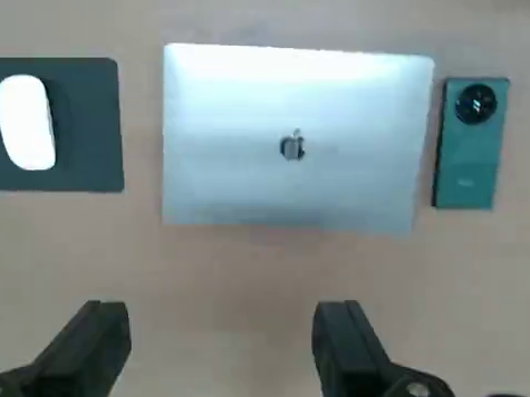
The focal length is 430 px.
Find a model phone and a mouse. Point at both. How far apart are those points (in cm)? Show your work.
Model phone: at (470, 143), depth ≈ 50.2 cm
Mouse: at (27, 120), depth ≈ 50.6 cm
Offset across the image ≈ 52.1 cm
Depth offset = 50.6 − 50.2 = 0.4 cm
Total distance = √(offset across the image² + depth offset²) = √(52.1² + 0.4²) = 52.1 cm
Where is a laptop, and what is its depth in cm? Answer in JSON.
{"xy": [294, 154], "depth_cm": 51.1}
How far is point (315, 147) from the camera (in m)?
0.508
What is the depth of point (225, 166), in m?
0.518
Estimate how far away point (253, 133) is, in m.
0.507
